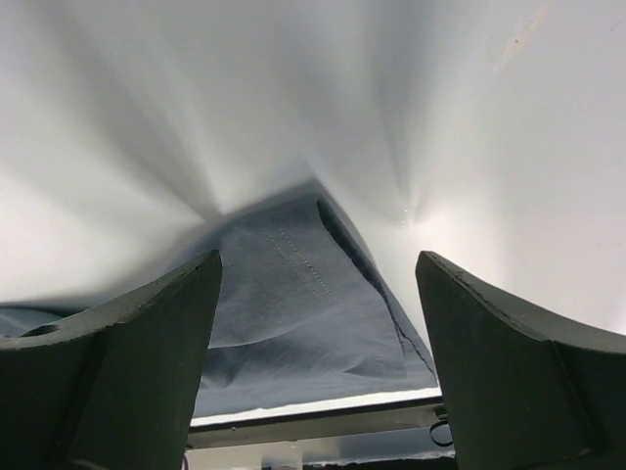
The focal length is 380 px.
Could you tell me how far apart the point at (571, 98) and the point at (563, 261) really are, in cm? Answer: 9.3
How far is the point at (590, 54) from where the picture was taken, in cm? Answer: 11.2
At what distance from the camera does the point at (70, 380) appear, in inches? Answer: 2.6
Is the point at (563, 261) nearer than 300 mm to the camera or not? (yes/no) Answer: yes
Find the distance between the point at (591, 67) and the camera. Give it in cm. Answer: 11.5
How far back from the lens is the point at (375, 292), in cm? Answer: 18.2
